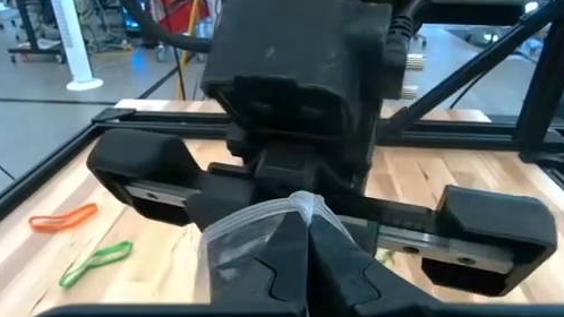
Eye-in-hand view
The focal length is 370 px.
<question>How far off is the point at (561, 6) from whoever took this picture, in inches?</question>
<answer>19.8 inches</answer>
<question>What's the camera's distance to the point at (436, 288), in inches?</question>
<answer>14.1 inches</answer>
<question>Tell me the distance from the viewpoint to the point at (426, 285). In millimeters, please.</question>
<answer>361 millimeters</answer>
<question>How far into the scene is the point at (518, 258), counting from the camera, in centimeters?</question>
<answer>12.7 centimeters</answer>
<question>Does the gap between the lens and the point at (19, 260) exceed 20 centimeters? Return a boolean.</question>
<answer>true</answer>
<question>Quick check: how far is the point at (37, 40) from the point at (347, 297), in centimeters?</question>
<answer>457.7 centimeters</answer>
